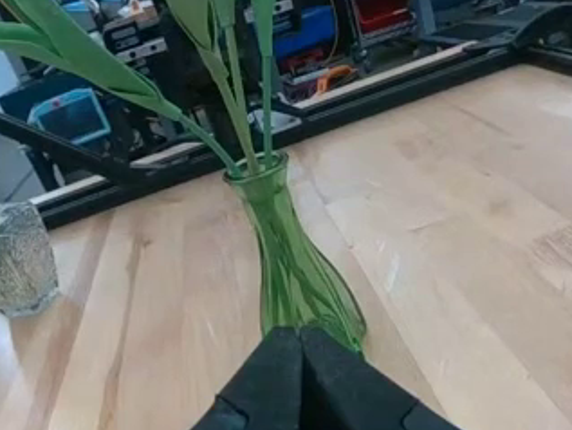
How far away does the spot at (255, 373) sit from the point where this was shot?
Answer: 81 millimetres
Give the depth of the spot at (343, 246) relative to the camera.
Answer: 467 millimetres
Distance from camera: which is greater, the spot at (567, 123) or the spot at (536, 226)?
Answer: The spot at (567, 123)
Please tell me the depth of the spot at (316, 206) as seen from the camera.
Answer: 549 millimetres
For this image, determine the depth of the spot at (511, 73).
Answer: 719 millimetres
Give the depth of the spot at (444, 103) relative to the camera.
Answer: 696 millimetres
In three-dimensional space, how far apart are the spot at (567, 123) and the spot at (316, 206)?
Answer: 237 millimetres
